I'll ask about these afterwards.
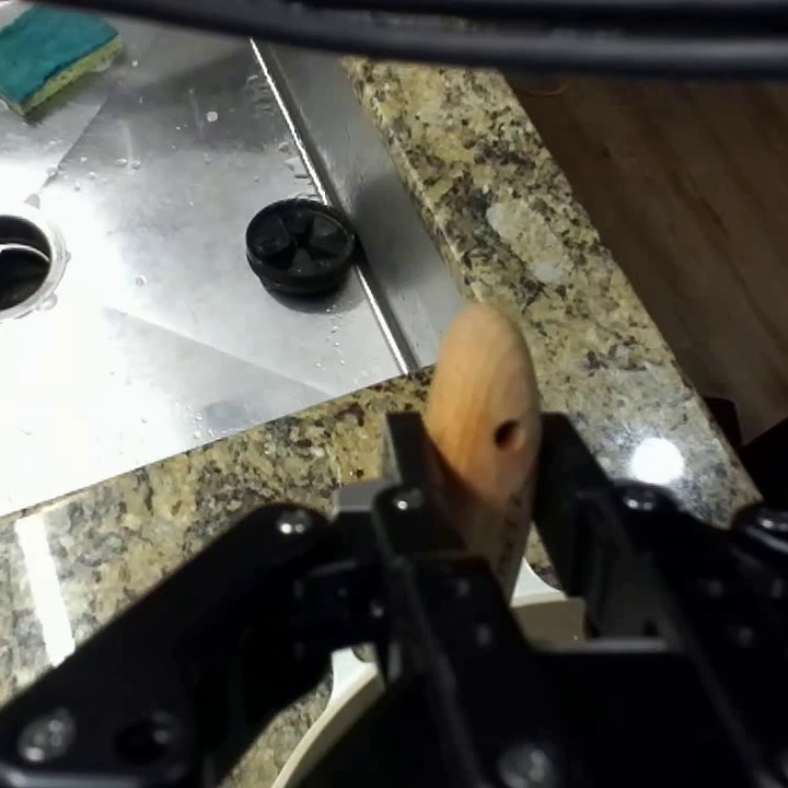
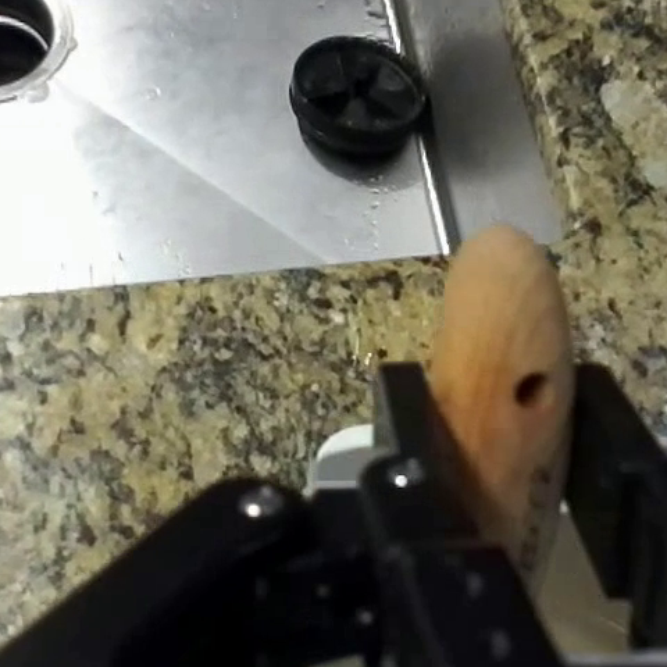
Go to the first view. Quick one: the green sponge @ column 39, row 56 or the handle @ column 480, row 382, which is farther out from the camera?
The green sponge

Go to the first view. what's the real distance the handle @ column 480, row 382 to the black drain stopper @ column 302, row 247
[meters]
Approx. 0.482 metres

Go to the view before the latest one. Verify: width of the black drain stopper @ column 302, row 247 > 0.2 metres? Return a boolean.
False

